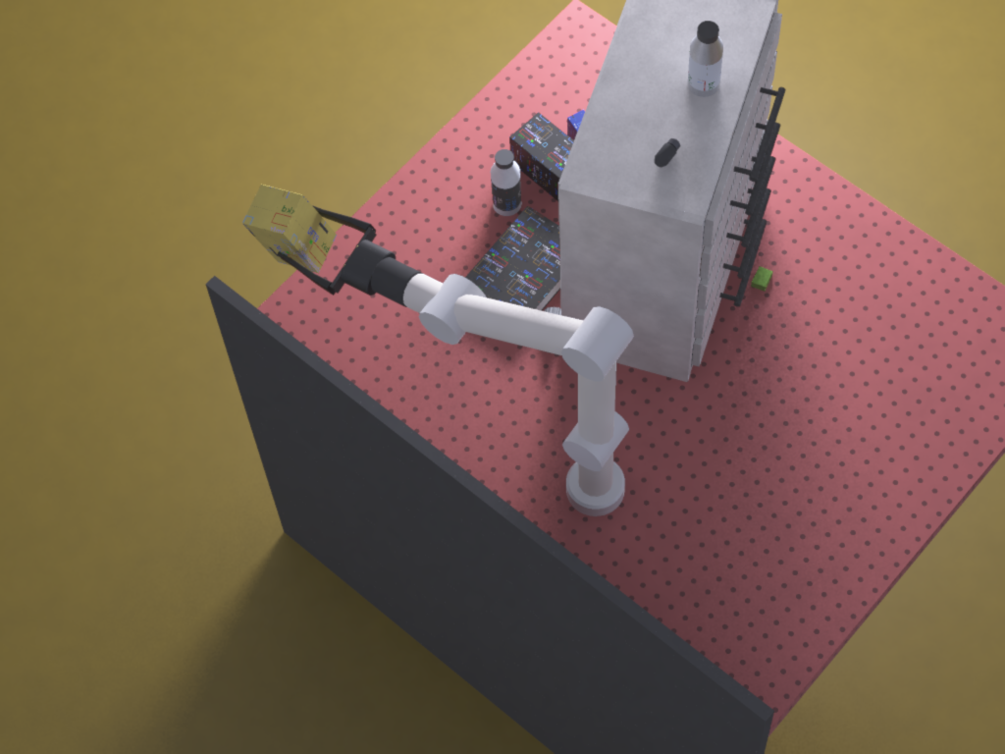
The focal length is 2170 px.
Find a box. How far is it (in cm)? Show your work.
Location: (541, 152)
Edges: (527, 176), (563, 133)
Size in the image = √((563 − 527)² + (176 − 133)²) = 56 px
Actual size ≈ 9.4 cm
Depth = focal length × actual size ÷ size in the image = 2170 × 9.4 ÷ 56 = 364.2 cm
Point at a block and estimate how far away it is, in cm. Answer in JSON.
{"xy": [762, 278], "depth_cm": 344.0}
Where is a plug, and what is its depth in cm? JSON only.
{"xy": [666, 152], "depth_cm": 299.1}
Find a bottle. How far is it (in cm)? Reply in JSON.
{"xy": [706, 60], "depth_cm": 297.8}
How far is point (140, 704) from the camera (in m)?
4.003
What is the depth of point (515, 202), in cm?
350.0
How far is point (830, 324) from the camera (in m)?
3.414
